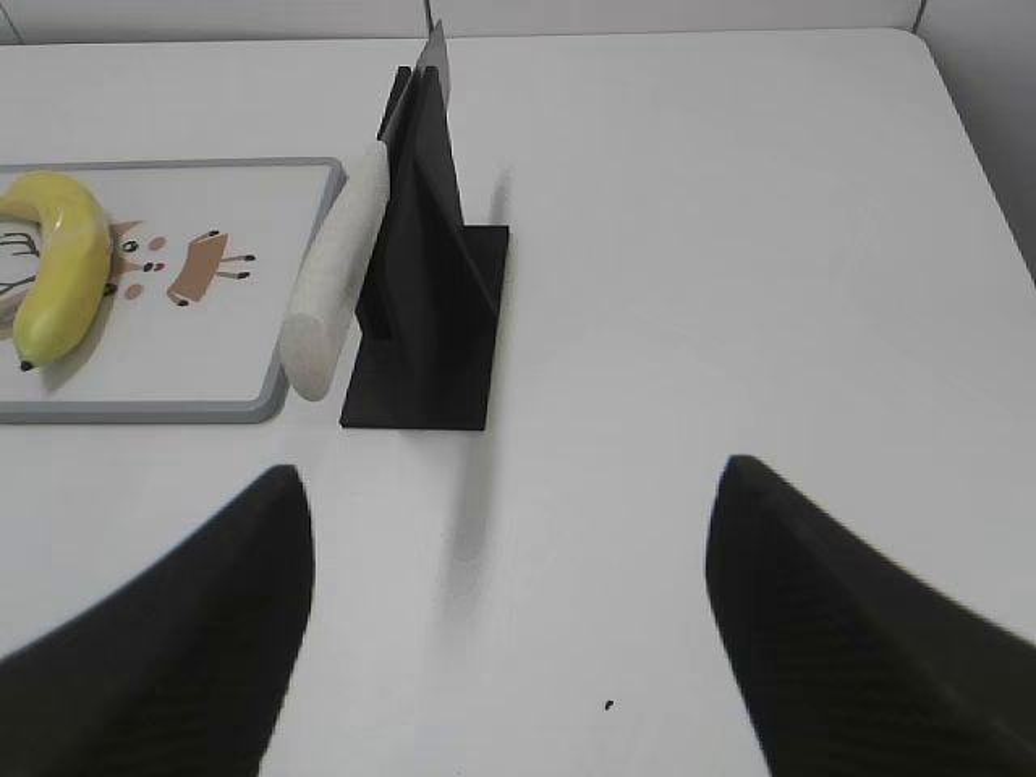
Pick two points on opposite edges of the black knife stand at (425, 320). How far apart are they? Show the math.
Actual span ≈ 17.1 cm
Opposite edges: (411, 428), (449, 138)
Span in the image = √((449 − 411)² + (428 − 138)²) = 292 px
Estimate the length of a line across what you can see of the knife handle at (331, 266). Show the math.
Actual span ≈ 2.3 cm
Opposite edges: (306, 258), (363, 276)
Span in the image = √((363 − 306)² + (276 − 258)²) = 60 px
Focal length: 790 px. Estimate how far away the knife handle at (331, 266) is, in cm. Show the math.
Depth = focal length × actual span ÷ span in the image = 790 × 2.3 ÷ 60 = 30.3 cm
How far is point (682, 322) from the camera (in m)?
0.46
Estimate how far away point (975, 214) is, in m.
0.49
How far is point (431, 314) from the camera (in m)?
0.42
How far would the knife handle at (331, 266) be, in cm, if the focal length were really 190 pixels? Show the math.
Depth = focal length × actual span ÷ span in the image = 190 × 2.3 ÷ 60 = 7.3 cm
